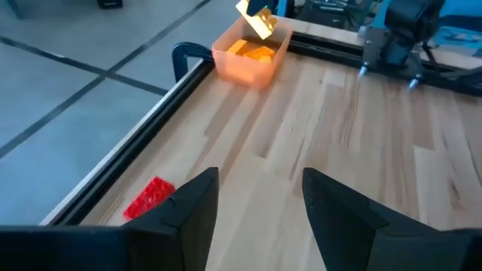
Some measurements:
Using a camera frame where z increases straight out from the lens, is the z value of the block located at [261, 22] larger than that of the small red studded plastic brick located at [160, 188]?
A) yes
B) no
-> A) yes
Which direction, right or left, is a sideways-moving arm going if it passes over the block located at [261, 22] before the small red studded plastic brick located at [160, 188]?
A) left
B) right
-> A) left
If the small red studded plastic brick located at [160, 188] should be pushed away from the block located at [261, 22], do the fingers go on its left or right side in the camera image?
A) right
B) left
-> A) right
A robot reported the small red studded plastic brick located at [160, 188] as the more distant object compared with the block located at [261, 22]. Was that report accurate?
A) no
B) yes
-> A) no
